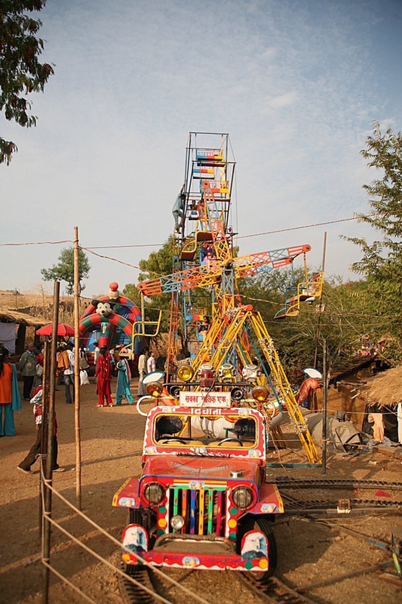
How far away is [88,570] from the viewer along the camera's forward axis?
17.2ft

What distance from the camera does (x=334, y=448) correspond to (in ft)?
37.6

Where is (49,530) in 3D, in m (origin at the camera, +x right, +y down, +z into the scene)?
(-1.37, 2.07, 4.48)

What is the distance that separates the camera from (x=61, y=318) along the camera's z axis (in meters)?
32.2

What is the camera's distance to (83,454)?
10727mm

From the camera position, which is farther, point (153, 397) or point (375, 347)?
point (375, 347)

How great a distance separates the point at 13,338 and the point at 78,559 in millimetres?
18728

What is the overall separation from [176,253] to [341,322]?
1374 cm

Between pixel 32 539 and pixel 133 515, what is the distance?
180cm

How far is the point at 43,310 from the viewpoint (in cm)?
3177

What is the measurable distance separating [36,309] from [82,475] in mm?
24131

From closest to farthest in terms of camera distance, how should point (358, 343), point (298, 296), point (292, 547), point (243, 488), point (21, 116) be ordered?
point (243, 488) → point (292, 547) → point (21, 116) → point (298, 296) → point (358, 343)

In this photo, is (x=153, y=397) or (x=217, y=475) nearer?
(x=217, y=475)

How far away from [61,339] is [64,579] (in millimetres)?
16816

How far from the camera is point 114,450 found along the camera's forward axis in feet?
36.6

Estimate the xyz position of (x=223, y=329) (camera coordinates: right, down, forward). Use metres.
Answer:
(0.60, 0.71, 12.94)

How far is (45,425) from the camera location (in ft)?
20.4

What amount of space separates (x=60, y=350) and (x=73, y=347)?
3668 mm

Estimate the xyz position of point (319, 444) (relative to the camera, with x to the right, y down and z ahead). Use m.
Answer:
(2.85, 3.43, 11.85)

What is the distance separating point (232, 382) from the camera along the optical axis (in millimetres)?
7844

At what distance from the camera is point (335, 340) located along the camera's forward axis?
17.5m

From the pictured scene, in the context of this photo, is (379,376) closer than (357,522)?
No

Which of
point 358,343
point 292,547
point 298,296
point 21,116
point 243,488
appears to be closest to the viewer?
point 243,488
